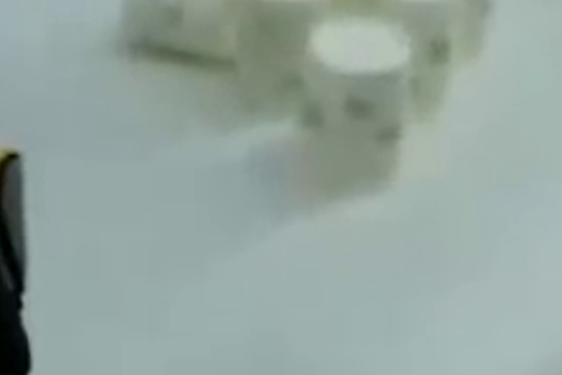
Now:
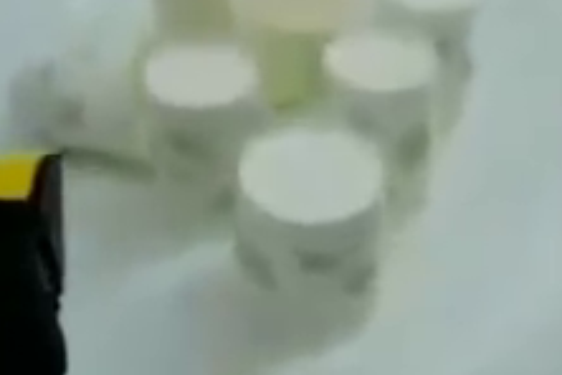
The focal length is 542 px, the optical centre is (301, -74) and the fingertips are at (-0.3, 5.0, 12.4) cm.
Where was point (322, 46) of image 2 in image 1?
out of view
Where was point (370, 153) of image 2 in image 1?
[404, 44]
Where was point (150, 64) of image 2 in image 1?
out of view
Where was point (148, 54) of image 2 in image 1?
out of view
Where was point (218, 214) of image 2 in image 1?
[286, 92]
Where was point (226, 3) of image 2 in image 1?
out of view
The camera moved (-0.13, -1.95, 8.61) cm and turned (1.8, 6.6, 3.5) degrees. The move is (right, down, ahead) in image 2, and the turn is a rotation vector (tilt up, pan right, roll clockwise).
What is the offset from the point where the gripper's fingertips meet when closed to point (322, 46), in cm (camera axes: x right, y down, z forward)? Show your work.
Match in image 1: out of view, so can't triangulate
Estimated depth ≈ 25.4 cm
Right of the camera = (x - centre x) * depth / focal length = (322 - 301) * 25.4 / 542 = 1.0 cm
Down from the camera = (y - centre y) * depth / focal length = (46 - (-74)) * 25.4 / 542 = 5.6 cm
From the fingertips = (right, down, depth) - fingertips = (1.0, 5.6, 25.4) - (-0.3, 5.0, 12.4) = (1.3, 0.6, 13.0) cm
Would closing now pinch that exact spot? no
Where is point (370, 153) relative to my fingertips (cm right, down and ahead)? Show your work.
Match in image 1: (404, 44)
Lens distortion: too large to triangulate
Estimated depth ≈ 18.3 cm
Right of the camera ≈ 2.5 cm
Down from the camera ≈ 8.2 cm
From the fingertips = (right, down, depth) - fingertips = (2.5, 8.2, 18.3) - (-0.3, 5.0, 12.4) = (2.8, 3.2, 5.9) cm
Would closing now pinch that exact spot? no
